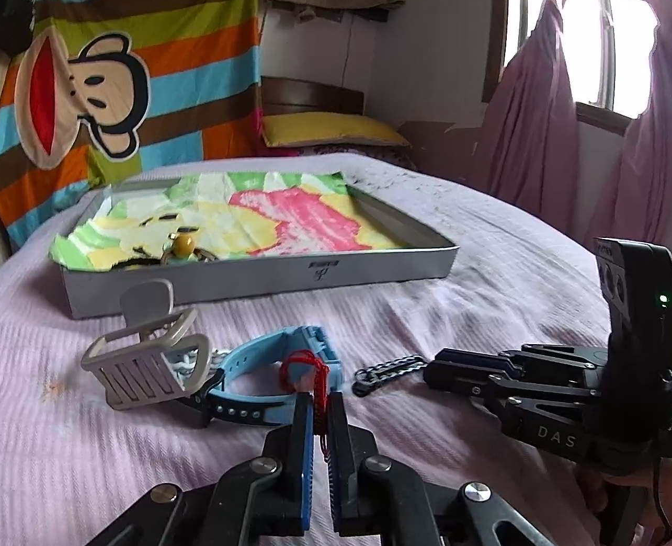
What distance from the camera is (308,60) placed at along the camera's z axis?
1.563m

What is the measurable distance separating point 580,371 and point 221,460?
20.3cm

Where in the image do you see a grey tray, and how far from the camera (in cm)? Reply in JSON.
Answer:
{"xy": [271, 277], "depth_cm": 21.9}

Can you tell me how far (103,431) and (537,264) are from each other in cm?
43.7

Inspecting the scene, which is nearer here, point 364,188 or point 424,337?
point 424,337

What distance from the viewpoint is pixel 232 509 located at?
53mm

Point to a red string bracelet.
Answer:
[310, 369]

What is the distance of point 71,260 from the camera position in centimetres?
16.3

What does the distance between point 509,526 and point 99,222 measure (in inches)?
14.72

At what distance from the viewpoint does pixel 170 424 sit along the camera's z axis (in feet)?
0.376

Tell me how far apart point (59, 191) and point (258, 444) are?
1.282m

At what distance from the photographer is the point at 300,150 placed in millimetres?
1258

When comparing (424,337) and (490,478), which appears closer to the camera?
(490,478)

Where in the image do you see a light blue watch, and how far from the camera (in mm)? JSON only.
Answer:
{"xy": [269, 358], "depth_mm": 175}

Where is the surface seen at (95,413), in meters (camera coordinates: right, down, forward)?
(-0.107, 0.058, 0.103)

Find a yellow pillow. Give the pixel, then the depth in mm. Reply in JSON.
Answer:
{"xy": [328, 131], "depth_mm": 1282}

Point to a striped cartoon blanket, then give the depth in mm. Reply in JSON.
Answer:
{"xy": [124, 76], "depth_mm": 1033}

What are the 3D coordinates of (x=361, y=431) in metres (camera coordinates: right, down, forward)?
(0.009, 0.050, 0.094)

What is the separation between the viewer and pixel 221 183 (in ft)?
1.305

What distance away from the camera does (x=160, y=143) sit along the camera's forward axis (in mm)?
1211

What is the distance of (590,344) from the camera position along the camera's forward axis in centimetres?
22.6

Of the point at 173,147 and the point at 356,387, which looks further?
the point at 173,147
